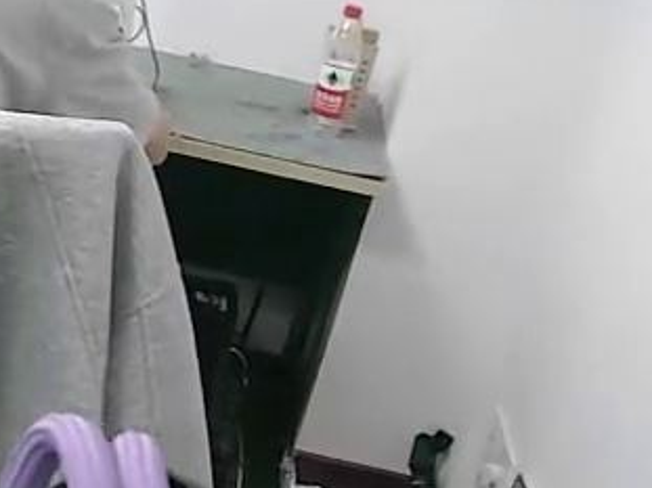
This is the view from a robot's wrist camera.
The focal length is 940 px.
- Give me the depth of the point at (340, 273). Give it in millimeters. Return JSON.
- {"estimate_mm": 1673}
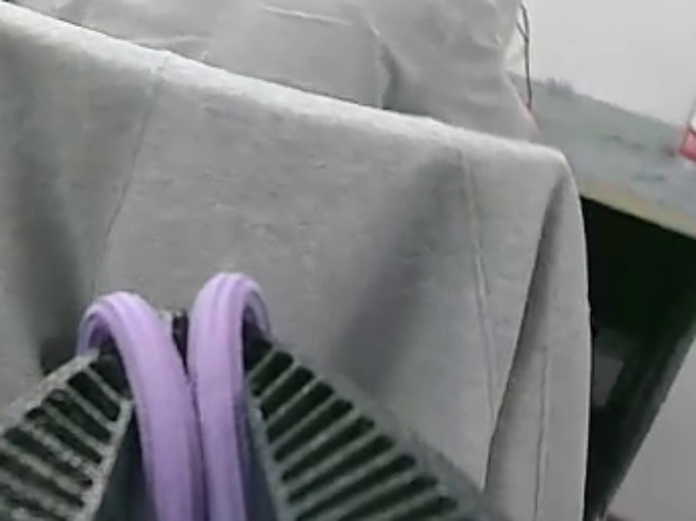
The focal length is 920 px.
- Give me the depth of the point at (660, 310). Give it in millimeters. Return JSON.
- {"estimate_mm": 1641}
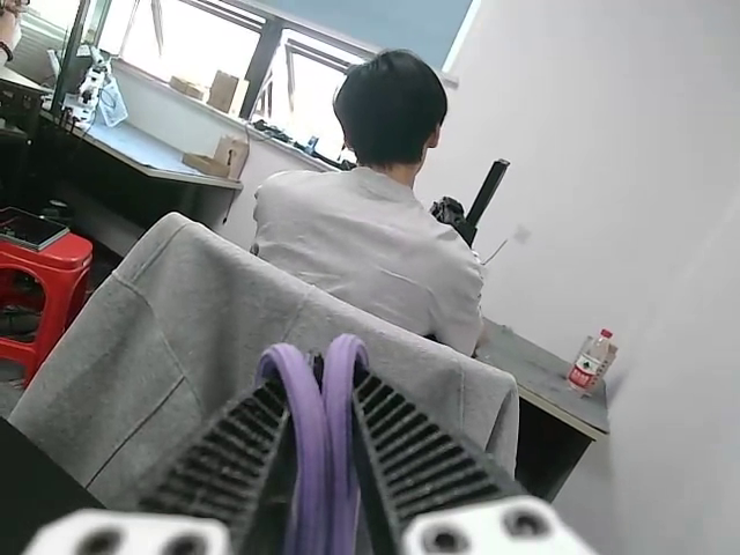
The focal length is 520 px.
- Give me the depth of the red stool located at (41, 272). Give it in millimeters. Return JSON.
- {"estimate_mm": 1494}
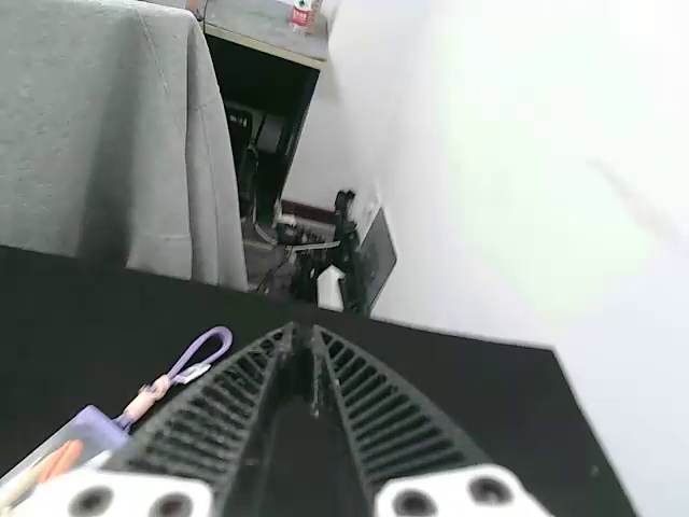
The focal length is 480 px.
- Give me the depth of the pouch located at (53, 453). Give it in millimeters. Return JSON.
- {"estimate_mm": 388}
